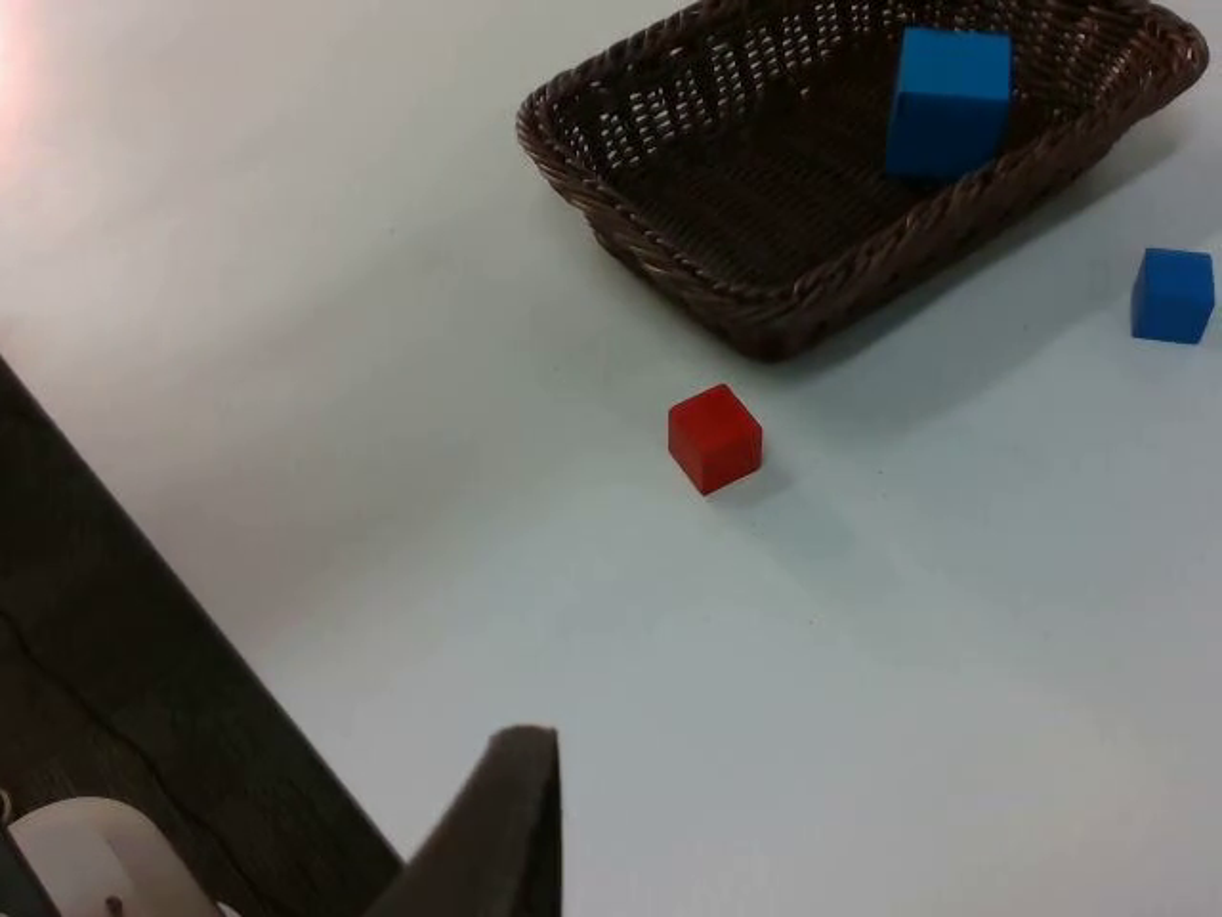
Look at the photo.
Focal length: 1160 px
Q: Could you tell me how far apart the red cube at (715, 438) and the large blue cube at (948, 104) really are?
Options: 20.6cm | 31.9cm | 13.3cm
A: 20.6cm
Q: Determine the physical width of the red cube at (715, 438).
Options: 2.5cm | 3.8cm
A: 3.8cm
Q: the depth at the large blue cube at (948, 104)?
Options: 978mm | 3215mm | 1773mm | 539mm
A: 539mm
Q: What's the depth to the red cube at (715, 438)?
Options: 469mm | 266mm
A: 469mm
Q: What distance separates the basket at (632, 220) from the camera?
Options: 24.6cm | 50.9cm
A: 50.9cm
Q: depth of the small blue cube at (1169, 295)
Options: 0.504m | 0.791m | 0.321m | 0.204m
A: 0.504m
